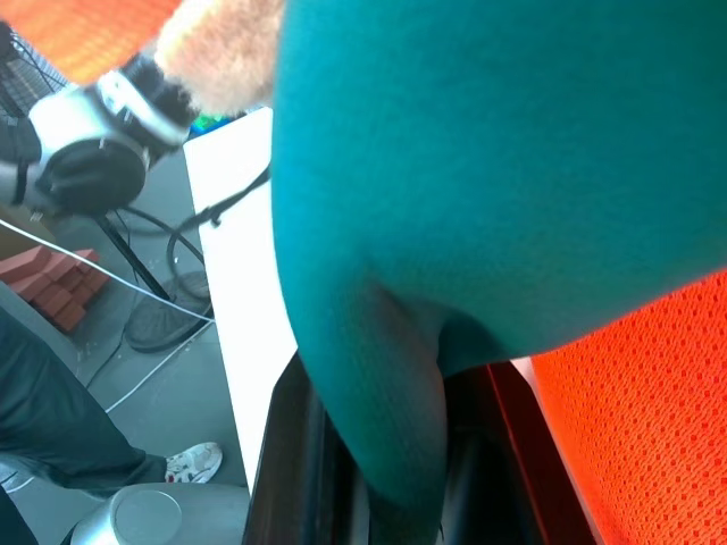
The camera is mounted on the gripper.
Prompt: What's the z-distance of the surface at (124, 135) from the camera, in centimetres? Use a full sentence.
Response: Along the camera's viewing axis, the surface at (124, 135) is 26.2 cm out.

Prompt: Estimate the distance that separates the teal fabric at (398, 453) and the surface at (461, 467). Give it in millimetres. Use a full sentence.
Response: The real-world distance between the teal fabric at (398, 453) and the surface at (461, 467) is approximately 10 mm.

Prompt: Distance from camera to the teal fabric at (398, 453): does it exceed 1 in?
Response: yes

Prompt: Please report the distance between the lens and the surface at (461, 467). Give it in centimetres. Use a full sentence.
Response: Seen from the camera, the surface at (461, 467) lies at a depth of 6.1 cm.

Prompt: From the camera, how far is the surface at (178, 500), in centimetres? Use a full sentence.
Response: From where the picture was taken, the surface at (178, 500) is about 36.1 cm away.

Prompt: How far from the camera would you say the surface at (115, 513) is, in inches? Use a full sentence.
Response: Relative to the camera, the surface at (115, 513) sits at a depth of 13.0 in.

